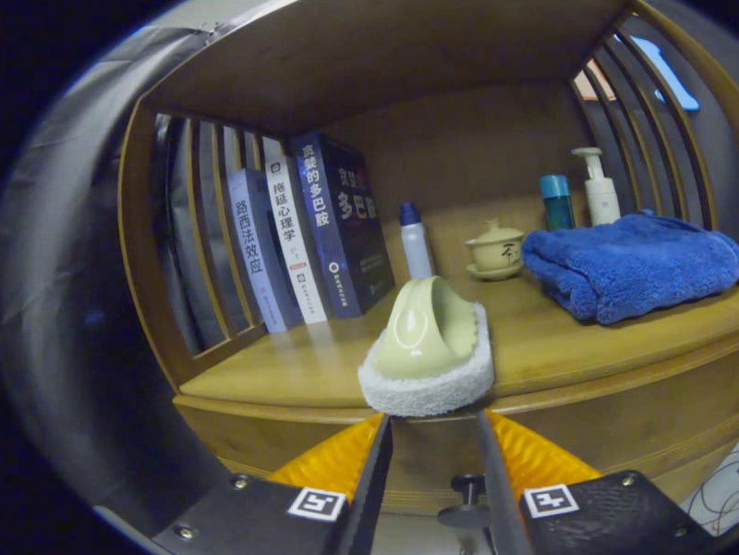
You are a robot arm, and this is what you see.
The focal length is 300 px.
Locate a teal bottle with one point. (555,201)
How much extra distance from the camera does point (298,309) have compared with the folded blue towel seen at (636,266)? About 27.8 centimetres
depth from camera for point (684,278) About 12.0 centimetres
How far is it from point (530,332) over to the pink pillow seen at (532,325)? The camera can't see the pink pillow from here.
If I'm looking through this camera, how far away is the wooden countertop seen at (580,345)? About 14.6 centimetres
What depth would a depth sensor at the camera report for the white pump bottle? About 30.7 centimetres
